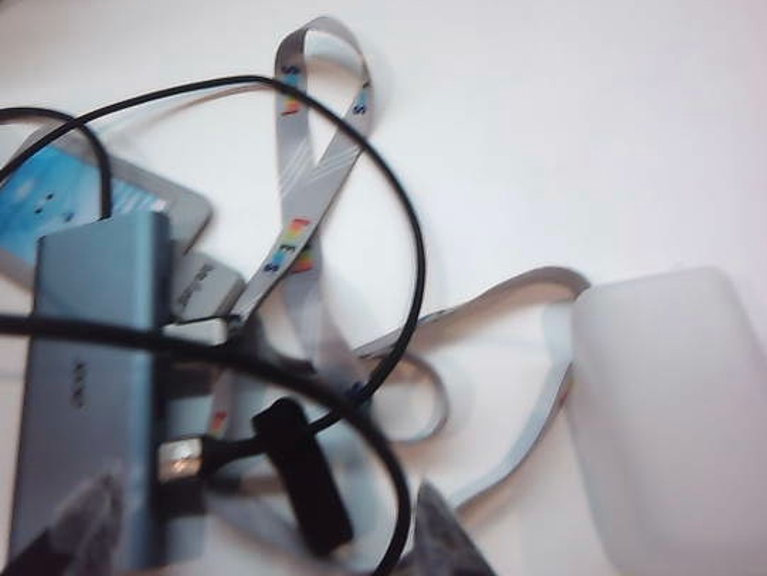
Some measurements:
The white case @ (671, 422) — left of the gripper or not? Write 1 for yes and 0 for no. 0
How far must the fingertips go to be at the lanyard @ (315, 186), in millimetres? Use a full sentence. From the end effector fingertips to the lanyard @ (315, 186) it is 176 mm.
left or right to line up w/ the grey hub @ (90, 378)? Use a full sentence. Compared with the jaws, the grey hub @ (90, 378) is off to the left.
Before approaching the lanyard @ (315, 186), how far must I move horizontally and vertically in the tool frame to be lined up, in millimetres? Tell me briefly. Go 1 mm to the right and 39 mm down.
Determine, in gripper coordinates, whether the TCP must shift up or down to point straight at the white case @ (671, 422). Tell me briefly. It's down.
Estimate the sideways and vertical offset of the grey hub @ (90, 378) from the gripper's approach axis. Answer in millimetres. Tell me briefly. It's 75 mm to the left and 78 mm down.
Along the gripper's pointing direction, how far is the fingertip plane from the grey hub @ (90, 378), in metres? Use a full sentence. The axial distance from the jaws to the grey hub @ (90, 378) is 0.10 m.
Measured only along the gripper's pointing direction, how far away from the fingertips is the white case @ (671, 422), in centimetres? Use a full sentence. Only counting the approach direction, the white case @ (671, 422) is forward of the fingertip plane by 6 cm.
